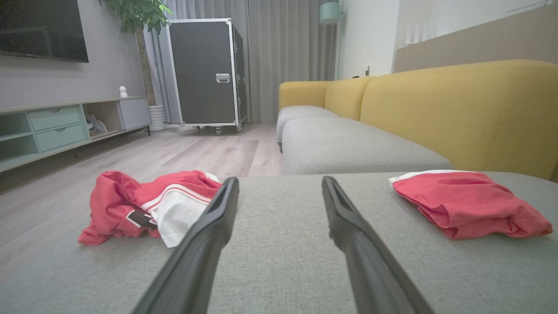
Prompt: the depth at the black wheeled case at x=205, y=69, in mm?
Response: 2480 mm

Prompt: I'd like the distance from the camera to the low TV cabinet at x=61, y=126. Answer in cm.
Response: 159 cm

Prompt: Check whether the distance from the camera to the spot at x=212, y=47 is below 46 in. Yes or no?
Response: no

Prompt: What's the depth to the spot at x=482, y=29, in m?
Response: 0.98 m

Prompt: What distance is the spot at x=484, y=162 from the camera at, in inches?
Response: 27 in

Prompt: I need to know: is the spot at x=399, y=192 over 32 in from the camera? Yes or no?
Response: no

